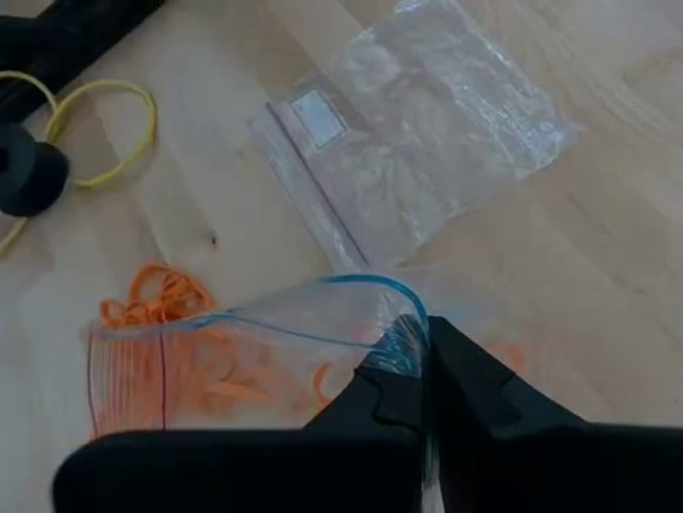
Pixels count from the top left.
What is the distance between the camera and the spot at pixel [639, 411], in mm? 211
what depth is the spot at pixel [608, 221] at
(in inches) 9.5
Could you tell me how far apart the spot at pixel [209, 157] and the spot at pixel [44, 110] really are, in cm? 19.8
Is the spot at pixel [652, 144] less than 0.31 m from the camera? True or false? True.
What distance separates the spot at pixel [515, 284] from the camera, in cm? 24.8
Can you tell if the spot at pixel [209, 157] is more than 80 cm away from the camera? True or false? False.
